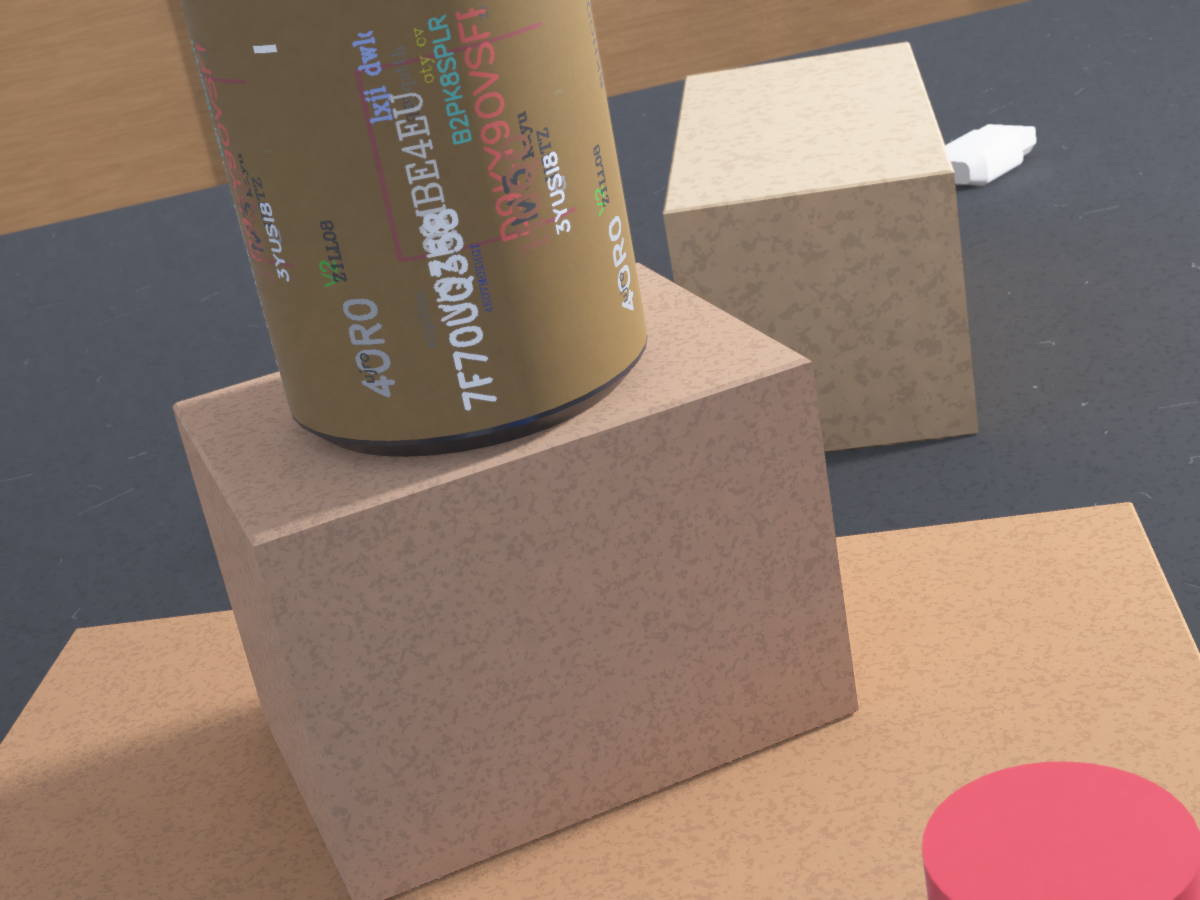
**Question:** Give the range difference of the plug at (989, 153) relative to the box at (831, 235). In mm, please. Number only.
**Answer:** 239

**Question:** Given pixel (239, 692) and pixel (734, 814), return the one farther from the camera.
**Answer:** pixel (239, 692)

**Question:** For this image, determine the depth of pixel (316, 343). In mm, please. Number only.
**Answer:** 292

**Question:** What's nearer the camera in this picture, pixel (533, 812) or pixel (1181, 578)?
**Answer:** pixel (533, 812)

